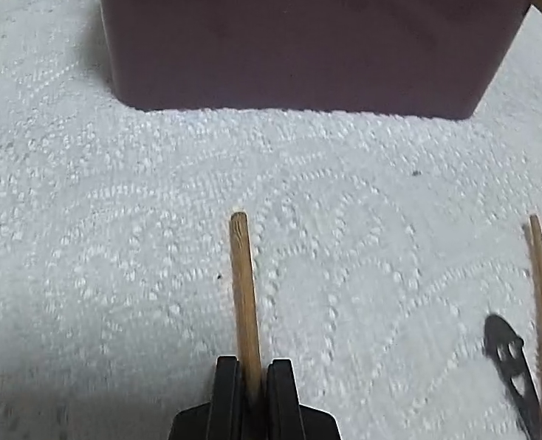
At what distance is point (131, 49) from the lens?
0.164 m

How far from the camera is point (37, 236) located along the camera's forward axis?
14.2 centimetres

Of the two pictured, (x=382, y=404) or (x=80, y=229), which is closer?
(x=382, y=404)

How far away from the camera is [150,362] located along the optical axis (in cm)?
12.3

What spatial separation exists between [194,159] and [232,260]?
1.87 inches

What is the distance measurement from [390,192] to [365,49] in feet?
0.196

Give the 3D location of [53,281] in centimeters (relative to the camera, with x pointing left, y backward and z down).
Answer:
(7.0, -13.3, 1.9)

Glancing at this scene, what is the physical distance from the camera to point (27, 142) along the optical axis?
0.168 metres

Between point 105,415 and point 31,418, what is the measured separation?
0.074 feet

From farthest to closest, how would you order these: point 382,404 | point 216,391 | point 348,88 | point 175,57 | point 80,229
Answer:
point 348,88
point 175,57
point 80,229
point 382,404
point 216,391

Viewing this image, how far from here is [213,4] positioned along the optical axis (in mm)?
152

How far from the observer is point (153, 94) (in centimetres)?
18.2

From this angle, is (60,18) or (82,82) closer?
(82,82)

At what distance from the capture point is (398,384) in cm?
12.8

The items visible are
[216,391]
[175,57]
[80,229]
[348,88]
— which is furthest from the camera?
[348,88]

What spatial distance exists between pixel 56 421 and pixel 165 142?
0.368 ft

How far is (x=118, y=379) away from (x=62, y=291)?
35 millimetres

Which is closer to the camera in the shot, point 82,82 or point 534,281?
point 534,281

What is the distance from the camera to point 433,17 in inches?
6.45

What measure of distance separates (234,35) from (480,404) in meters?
0.157

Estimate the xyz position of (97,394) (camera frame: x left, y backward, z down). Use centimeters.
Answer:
(4.9, -11.4, 4.9)

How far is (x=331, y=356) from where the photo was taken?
0.131m

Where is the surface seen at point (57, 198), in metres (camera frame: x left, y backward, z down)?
(0.078, -0.153, -0.009)
